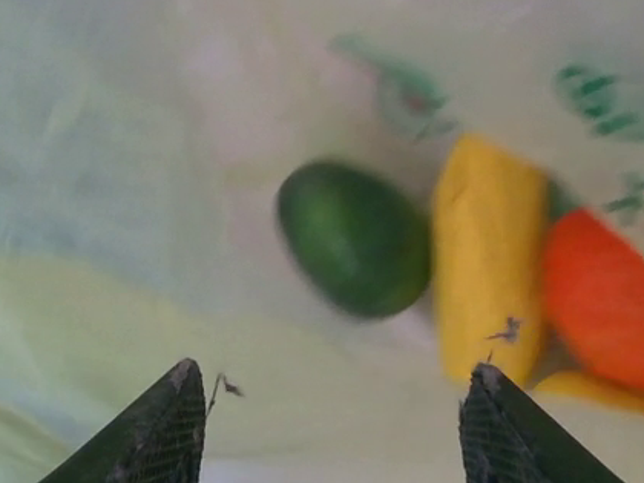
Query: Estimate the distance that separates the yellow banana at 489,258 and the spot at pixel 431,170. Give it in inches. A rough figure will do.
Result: 3 in
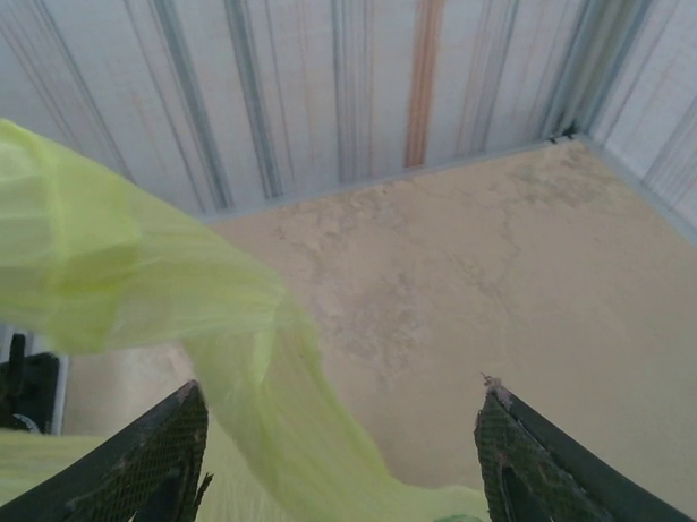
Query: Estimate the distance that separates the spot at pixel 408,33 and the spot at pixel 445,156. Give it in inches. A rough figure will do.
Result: 9 in
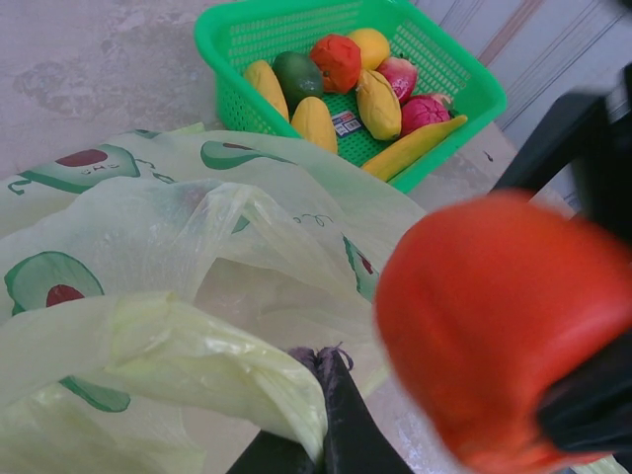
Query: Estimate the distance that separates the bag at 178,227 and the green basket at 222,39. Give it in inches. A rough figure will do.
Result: 12 in
